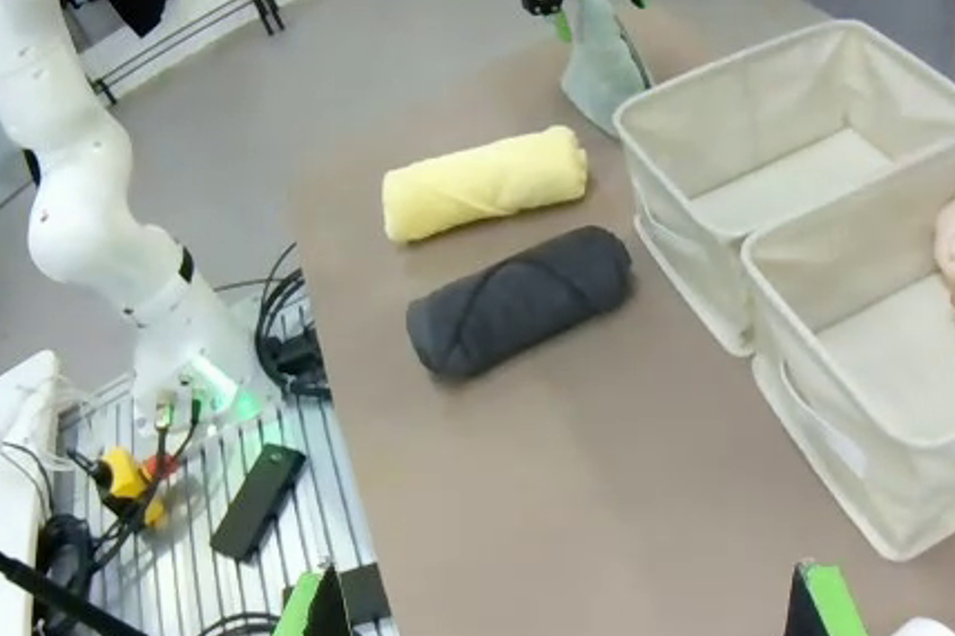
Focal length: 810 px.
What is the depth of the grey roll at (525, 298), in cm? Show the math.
Real size ≈ 20.8 cm
Opposite edges: (415, 351), (625, 251)
Apparent size = sqrt((625 - 415)^2 + (351 - 251)^2) = 233 px
Depth = focal length * real size / apparent size = 810 * 20.8 / 233 = 72.3 cm
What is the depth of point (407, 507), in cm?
68.2
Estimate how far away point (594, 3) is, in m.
0.787
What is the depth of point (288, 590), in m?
0.833
